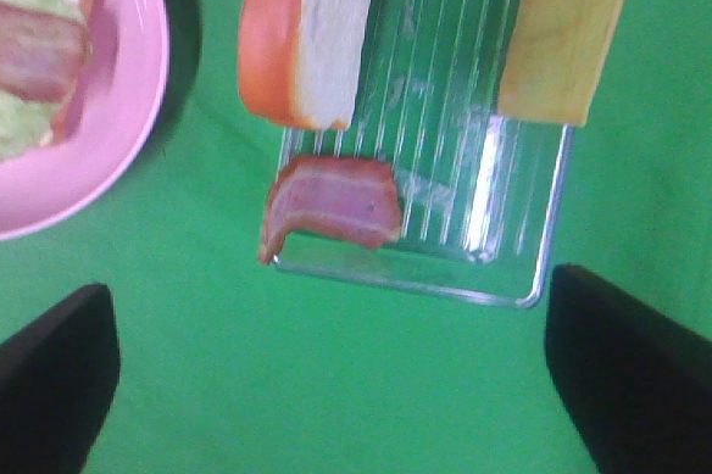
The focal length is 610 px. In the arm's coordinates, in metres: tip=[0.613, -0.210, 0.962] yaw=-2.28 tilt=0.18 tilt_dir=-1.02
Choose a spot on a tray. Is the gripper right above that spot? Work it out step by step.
Tray: pixel (477, 172)
Where the gripper would land: (293, 154)
Offset right in the picture ≈ 0.102 m
Offset up in the picture ≈ -0.018 m
Picture right, in the arm's axes = (cos(yaw), sin(yaw)) = (cos(-2.28), sin(-2.28)) = (-0.651, -0.759)
Picture up, in the arm's axes = (-sin(yaw), cos(yaw)) = (0.759, -0.651)
Move = offset right * picture right + offset up * picture up = 0.102 * (-0.651, -0.759) + (-0.018) * (0.759, -0.651) = (-0.080, -0.066) m
New position = tip + move = (0.613, -0.210) + (-0.080, -0.066) = (0.533, -0.276) m
Length of the move = sqrt((-0.080)^2 + (-0.066)^2) = 0.104 m
Lined up (within 0.02 m)? 0.104 >= 0.02, so no
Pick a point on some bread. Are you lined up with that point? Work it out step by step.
Bread: pixel (306, 1)
Where the gripper would land: (293, 154)
Offset right in the picture ≈ 0.001 m
Offset up in the picture ≈ 0.066 m
Picture right, in the arm's axes = (cos(yaw), sin(yaw)) = (cos(-2.28), sin(-2.28)) = (-0.651, -0.759)
Picture up, in the arm's axes = (-sin(yaw), cos(yaw)) = (0.759, -0.651)
Move = offset right * picture right + offset up * picture up = 0.001 * (-0.651, -0.759) + 0.066 * (0.759, -0.651) = (0.049, -0.044) m
New position = tip + move = (0.613, -0.210) + (0.049, -0.044) = (0.662, -0.254) m
Length of the move = sqrt(0.049^2 + (-0.044)^2) = 0.066 m
Lined up (within 0.02 m)? 0.066 >= 0.02, so no
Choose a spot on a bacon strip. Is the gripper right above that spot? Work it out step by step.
Bacon strip: pixel (22, 53)
Where the gripper would land: (293, 154)
Offset right in the picture ≈ -0.130 m
Offset up in the picture ≈ 0.045 m
Picture right, in the arm's axes = (cos(yaw), sin(yaw)) = (cos(-2.28), sin(-2.28)) = (-0.651, -0.759)
Picture up, in the arm's axes = (-sin(yaw), cos(yaw)) = (0.759, -0.651)
Move = offset right * picture right + offset up * picture up = -0.130 * (-0.651, -0.759) + 0.045 * (0.759, -0.651) = (0.119, 0.069) m
New position = tip + move = (0.613, -0.210) + (0.119, 0.069) = (0.732, -0.141) m
Length of the move = sqrt(0.119^2 + 0.069^2) = 0.138 m
Lined up (within 0.02 m)? 0.138 >= 0.02, so no
